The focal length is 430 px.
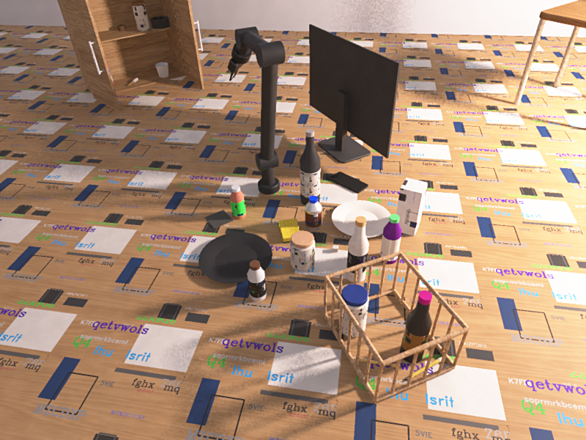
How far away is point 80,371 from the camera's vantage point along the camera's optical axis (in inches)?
44.26

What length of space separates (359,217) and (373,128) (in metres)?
0.63

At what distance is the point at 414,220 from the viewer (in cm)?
146.3

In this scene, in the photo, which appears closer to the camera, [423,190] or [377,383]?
[377,383]

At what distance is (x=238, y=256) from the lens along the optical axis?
1.44m

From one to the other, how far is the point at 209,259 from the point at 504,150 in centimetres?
141.2

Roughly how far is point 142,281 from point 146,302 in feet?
0.30

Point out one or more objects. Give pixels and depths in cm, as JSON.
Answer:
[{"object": "monitor", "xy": [352, 94], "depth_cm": 177.9}, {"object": "plate", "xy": [234, 257], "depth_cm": 144.1}, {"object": "phone", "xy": [349, 182], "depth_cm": 176.3}, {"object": "bottle", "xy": [237, 203], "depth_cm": 155.7}]

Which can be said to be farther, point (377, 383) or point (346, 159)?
point (346, 159)

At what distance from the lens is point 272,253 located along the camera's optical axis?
1429mm

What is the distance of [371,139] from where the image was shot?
1.76m

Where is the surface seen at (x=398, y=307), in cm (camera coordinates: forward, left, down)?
(125.9, -31.1, 25.8)

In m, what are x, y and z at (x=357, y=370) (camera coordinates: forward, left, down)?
(1.090, -0.163, 0.383)

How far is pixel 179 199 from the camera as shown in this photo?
67.63 inches

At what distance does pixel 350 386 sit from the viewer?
106.9 centimetres

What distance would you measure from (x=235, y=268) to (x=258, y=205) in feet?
1.15

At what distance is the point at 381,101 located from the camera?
1.63m

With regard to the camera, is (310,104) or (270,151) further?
(310,104)
